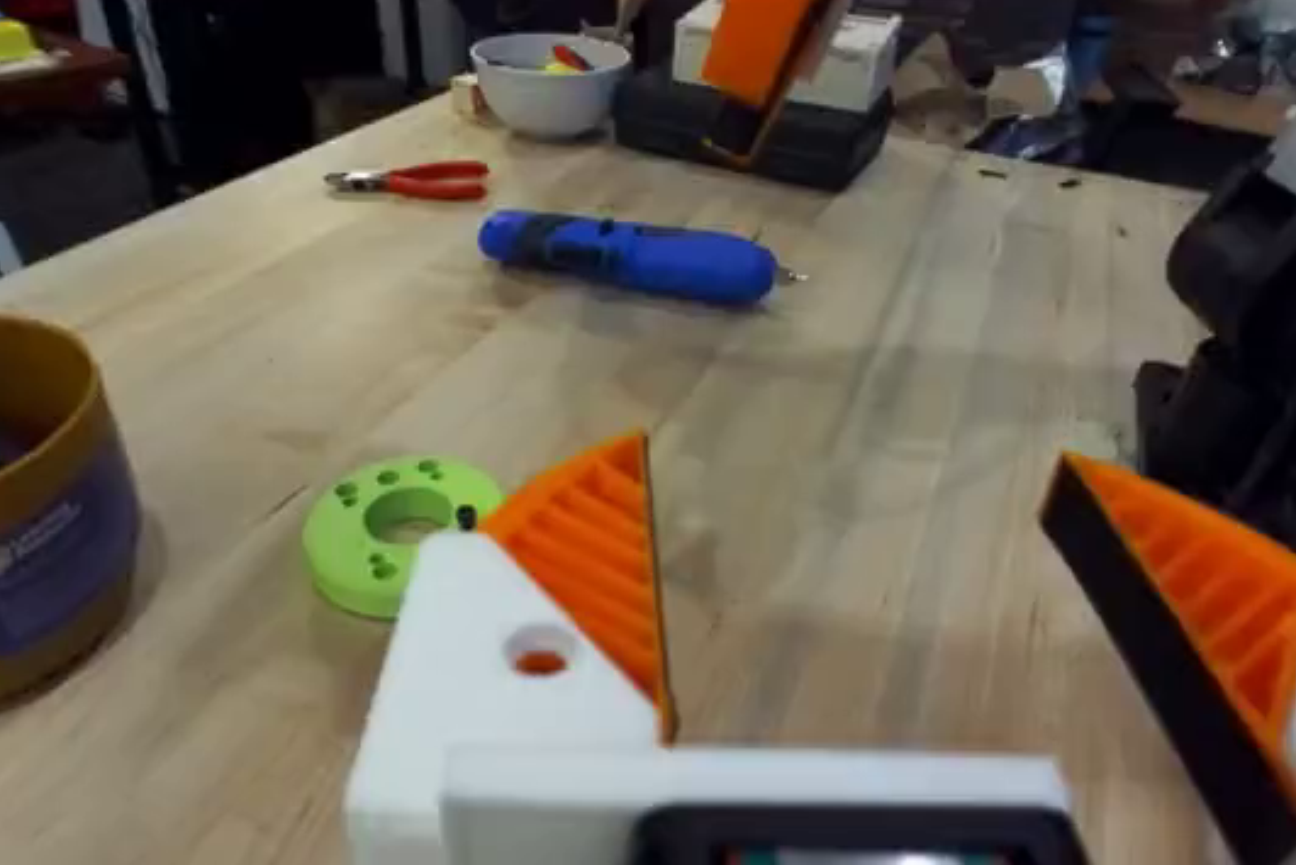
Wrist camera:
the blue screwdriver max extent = 226 millimetres
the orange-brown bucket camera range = 292 millimetres
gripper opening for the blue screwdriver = 42 millimetres
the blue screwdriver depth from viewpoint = 580 millimetres
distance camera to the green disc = 404 millimetres
